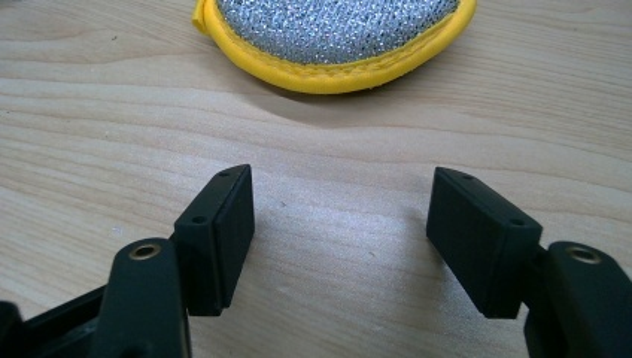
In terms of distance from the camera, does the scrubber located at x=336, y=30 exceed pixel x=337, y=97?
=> No
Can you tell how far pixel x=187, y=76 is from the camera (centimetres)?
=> It's roughly 14.0 cm from the lens.
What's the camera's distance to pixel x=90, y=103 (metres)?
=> Somewhere near 0.132 m.
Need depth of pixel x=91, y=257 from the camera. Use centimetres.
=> Roughly 10.4 cm from the viewpoint.
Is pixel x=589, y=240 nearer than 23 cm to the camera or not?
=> Yes
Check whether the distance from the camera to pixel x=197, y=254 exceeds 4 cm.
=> Yes
